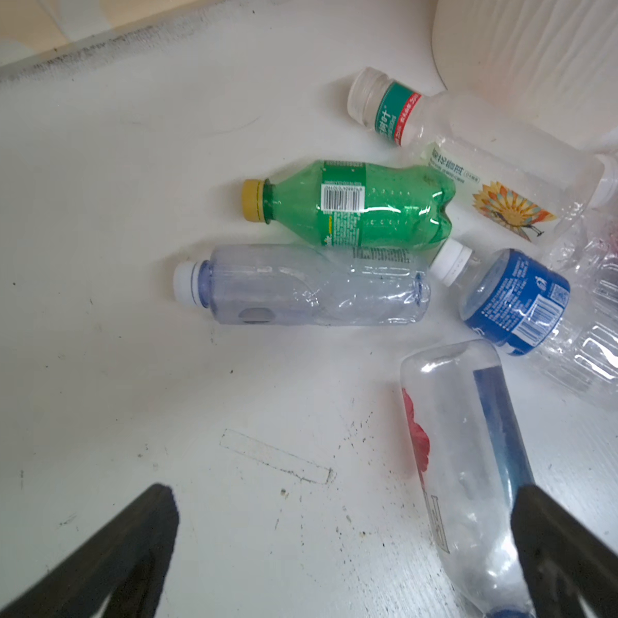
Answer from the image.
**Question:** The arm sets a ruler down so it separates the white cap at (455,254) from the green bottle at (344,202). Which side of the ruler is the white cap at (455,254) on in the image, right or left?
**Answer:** Right.

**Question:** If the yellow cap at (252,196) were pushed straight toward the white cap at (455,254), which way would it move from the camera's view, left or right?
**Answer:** Right.

